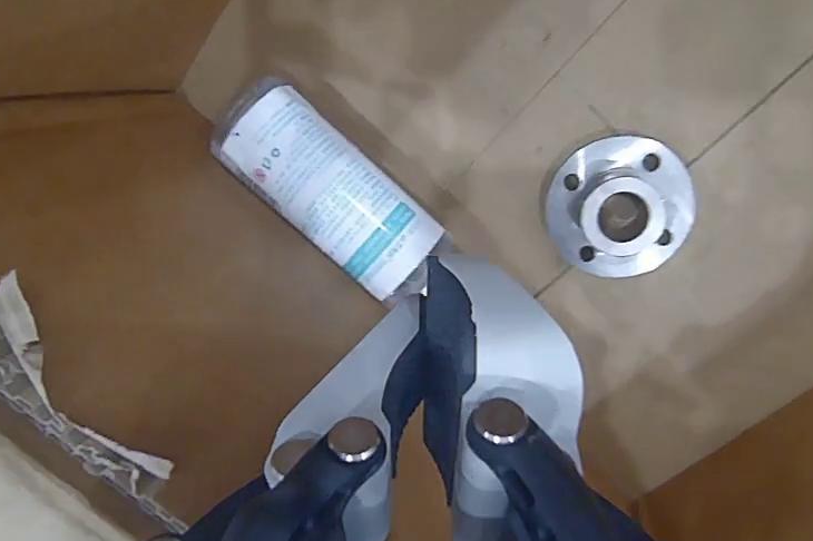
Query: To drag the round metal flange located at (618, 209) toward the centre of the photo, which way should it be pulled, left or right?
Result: left
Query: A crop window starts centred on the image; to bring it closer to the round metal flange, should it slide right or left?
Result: right
